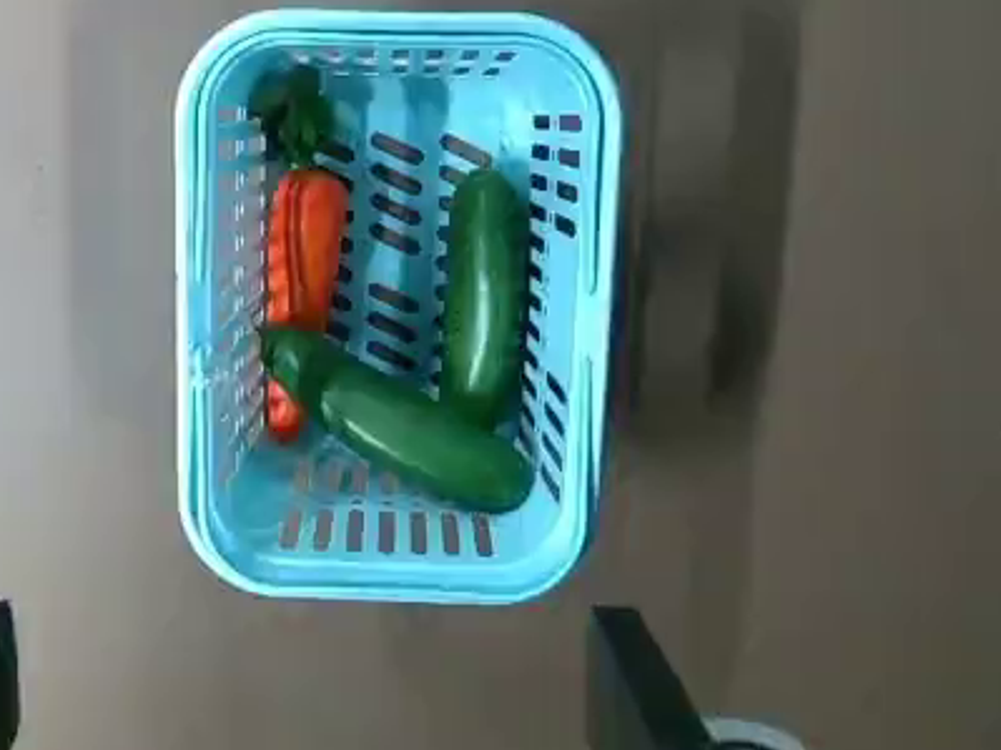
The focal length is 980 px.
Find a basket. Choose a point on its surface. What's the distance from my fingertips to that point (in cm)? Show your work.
Where the fingertips would meet: pixel (308, 615), depth: about 15.6 cm
Basket: pixel (214, 500), depth: about 47.4 cm
Forward = object depth - fingertip depth = 47.4 - 15.6 = 31.8 cm
Right of the fingertips: about -6.3 cm
Down from the fingertips: about 5.5 cm
Straight-line distance = sqrt(forward^2 + right^2 + down^2) = sqrt(31.8^2 + (-6.3)^2 + 5.5^2) = 32.9 cm
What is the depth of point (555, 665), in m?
0.631
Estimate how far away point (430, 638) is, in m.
0.631
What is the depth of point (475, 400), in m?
0.559
